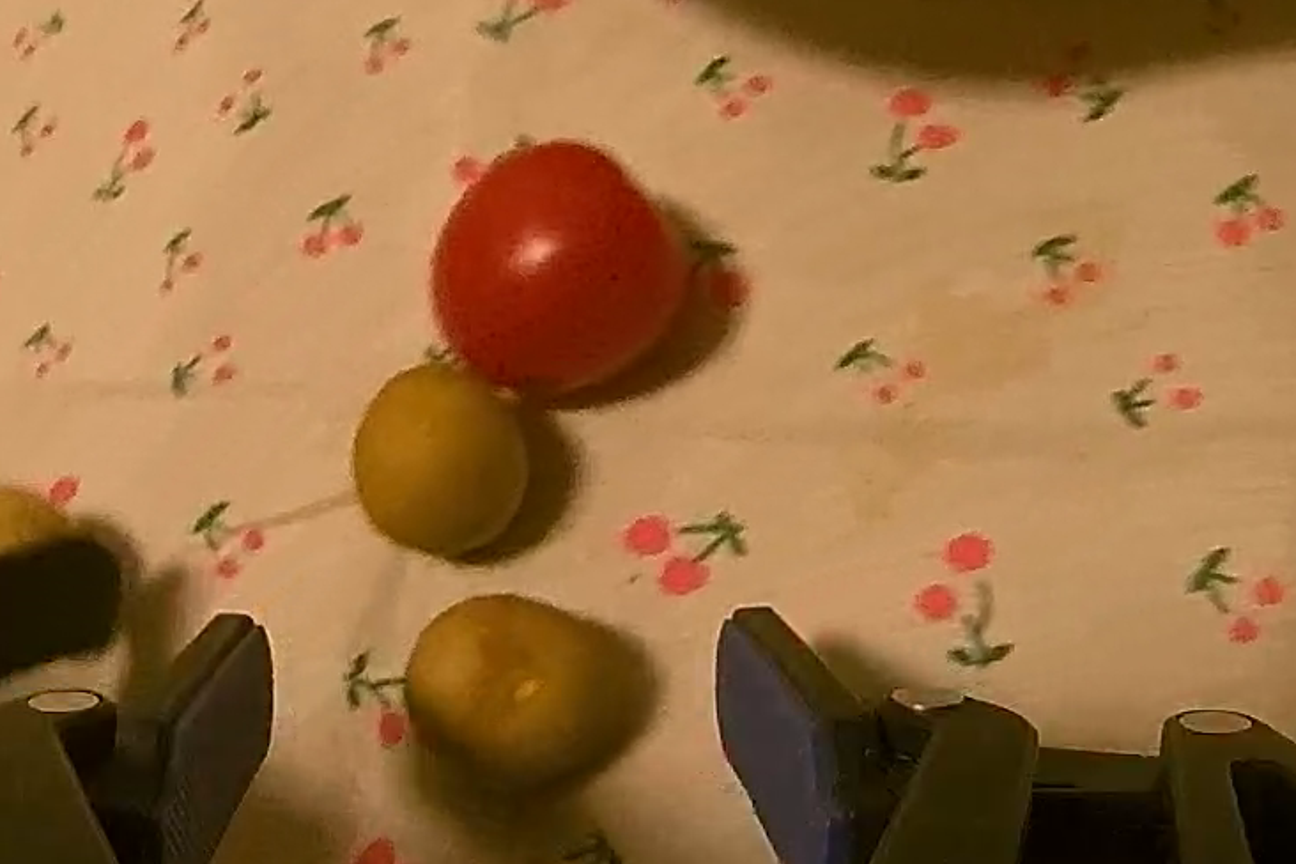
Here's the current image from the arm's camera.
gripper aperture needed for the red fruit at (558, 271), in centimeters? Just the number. 3.5
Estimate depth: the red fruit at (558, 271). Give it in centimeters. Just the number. 18.5
